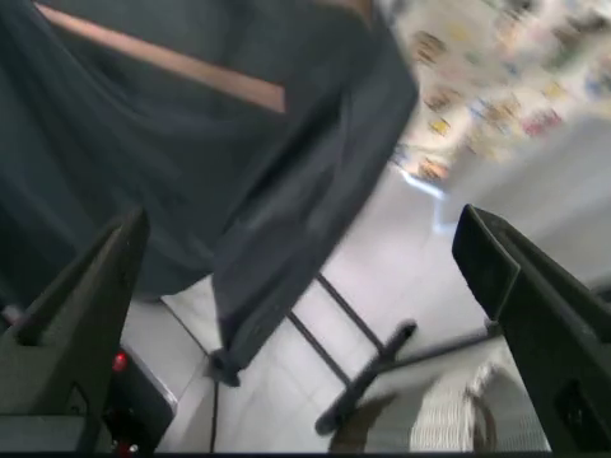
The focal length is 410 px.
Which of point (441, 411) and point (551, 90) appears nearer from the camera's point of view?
point (551, 90)

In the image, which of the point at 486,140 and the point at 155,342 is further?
the point at 155,342

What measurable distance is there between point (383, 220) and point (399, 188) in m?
0.15

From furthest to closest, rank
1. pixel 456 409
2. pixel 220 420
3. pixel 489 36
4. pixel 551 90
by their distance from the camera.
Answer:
pixel 220 420, pixel 456 409, pixel 551 90, pixel 489 36

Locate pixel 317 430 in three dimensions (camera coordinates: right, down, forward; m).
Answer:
(0.028, 0.481, 0.976)

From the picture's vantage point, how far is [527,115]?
1.863ft

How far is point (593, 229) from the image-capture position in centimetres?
115.3

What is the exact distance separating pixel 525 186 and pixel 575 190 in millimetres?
121

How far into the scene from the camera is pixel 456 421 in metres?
0.63

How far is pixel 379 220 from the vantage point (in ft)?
4.37

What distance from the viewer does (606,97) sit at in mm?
564

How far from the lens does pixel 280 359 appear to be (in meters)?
1.03

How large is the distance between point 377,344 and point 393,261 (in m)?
0.27

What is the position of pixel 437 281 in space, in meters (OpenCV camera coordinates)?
(0.409, 0.165, 1.311)

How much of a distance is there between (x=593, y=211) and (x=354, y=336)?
0.71 m

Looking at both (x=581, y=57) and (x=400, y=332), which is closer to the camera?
(x=581, y=57)

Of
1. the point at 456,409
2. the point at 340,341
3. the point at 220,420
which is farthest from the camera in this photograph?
the point at 340,341

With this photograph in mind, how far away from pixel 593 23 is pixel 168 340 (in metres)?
0.74

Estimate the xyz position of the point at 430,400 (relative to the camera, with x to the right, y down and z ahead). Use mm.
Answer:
(216, 297, 723)

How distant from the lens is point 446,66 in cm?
49.2

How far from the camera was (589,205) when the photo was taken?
1114 millimetres

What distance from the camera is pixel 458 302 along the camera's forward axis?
1304mm

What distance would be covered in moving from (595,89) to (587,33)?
0.379ft
